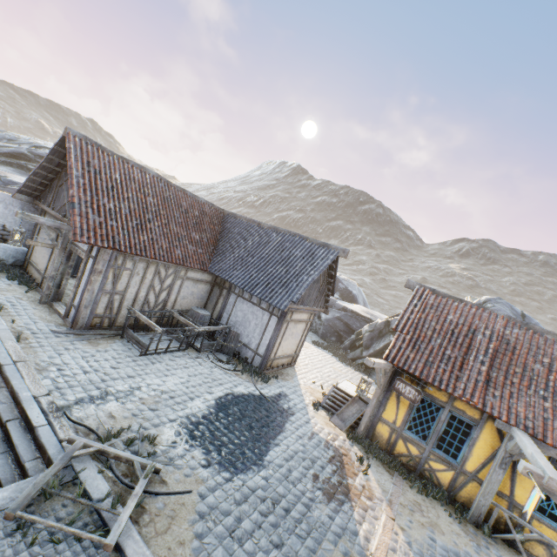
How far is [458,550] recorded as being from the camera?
21.2 feet

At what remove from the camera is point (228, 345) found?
10906 mm

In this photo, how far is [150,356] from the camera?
9.37 m

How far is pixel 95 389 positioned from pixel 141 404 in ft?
3.79

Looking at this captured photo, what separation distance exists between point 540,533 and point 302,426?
6.28 metres

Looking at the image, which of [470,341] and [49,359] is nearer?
[49,359]

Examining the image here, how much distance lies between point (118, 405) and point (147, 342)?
3.52m

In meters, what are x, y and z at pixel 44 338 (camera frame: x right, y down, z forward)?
(-6.72, 1.74, 8.01)

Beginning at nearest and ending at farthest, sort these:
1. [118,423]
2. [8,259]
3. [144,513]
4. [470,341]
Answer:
[144,513]
[118,423]
[470,341]
[8,259]

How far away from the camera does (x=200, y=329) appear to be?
1080cm

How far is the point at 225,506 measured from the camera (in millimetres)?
5242

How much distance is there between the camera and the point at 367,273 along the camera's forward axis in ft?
232

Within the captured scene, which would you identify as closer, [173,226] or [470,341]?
[470,341]

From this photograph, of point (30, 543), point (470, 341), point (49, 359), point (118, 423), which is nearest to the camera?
point (30, 543)

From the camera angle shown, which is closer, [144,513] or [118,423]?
[144,513]

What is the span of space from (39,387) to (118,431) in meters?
2.12

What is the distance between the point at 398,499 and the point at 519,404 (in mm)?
4263

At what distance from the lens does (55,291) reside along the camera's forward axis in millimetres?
10023

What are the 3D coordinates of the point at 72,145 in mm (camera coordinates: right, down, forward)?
(-6796, -4382, 9195)

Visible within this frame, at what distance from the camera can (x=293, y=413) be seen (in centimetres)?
945

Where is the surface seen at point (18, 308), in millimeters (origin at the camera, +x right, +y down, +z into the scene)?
(-8410, 972, 9016)

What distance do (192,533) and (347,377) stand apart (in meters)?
12.3

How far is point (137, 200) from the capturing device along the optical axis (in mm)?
10617
